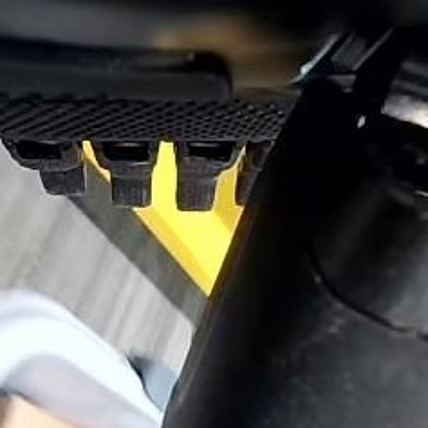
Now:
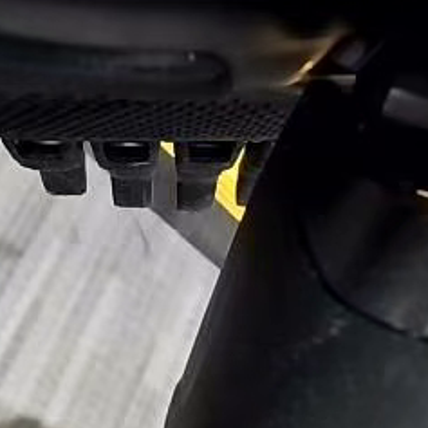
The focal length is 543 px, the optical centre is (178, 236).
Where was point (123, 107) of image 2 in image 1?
on the gripper
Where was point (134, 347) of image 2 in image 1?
out of view
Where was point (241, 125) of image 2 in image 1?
on the gripper
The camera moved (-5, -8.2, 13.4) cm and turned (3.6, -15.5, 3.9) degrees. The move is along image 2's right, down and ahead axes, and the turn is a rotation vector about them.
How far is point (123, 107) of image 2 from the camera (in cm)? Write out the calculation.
In image 1: it moves with the camera, so can't triangulate
Depth: about 8.0 cm
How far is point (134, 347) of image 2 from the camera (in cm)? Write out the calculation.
In image 1: out of view, so can't triangulate
Depth: about 67.3 cm
